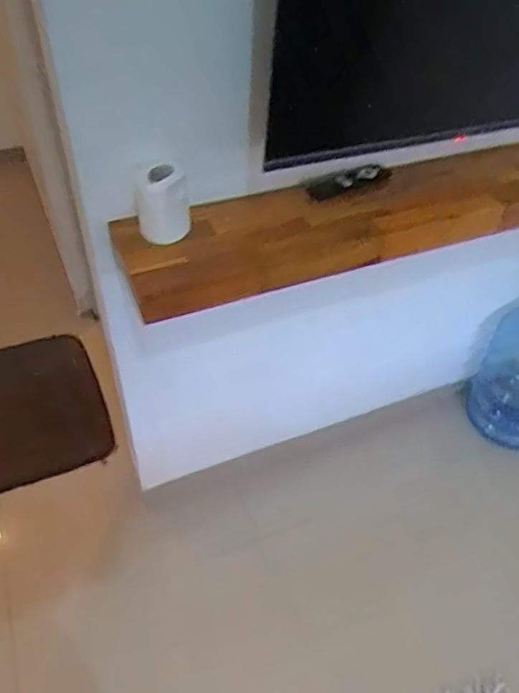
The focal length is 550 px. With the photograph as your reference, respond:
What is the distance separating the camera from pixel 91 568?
157.8 centimetres

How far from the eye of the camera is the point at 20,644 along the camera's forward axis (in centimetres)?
150.8

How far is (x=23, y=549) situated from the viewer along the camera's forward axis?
5.166ft

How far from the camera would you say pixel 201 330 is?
4.011ft

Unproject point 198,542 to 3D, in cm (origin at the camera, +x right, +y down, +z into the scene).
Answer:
(-17.7, 56.7, 158.0)

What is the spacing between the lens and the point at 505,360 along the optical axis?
5.299 ft

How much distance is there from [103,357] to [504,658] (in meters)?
1.647

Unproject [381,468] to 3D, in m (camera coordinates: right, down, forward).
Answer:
(0.353, 0.353, 1.578)

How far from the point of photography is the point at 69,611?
154.3cm

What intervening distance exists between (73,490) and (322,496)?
0.721 meters

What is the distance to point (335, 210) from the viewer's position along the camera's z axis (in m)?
0.923

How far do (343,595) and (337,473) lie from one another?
1.113ft

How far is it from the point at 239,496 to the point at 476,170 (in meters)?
1.052

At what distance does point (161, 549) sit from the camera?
1580 mm

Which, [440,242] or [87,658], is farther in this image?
[87,658]

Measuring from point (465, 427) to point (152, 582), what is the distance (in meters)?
1.056

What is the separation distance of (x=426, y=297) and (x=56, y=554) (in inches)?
52.41

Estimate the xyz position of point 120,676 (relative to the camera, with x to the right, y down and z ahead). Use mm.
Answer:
(-377, 897, 1485)

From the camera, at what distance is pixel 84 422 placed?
66.59 inches

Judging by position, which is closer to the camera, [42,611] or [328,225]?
[328,225]
